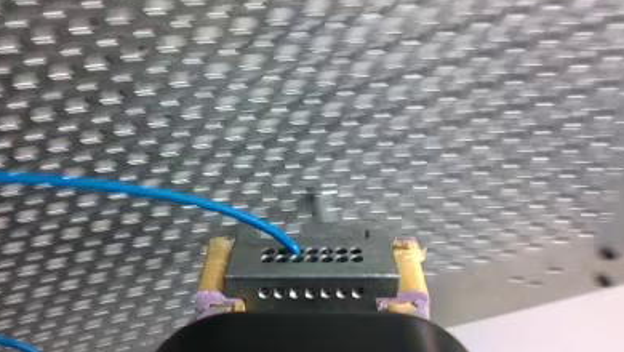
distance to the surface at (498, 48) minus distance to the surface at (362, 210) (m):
-0.05
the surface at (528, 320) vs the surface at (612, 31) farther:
surface at (528, 320)
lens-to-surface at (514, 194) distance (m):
0.33
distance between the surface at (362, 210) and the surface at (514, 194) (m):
0.11
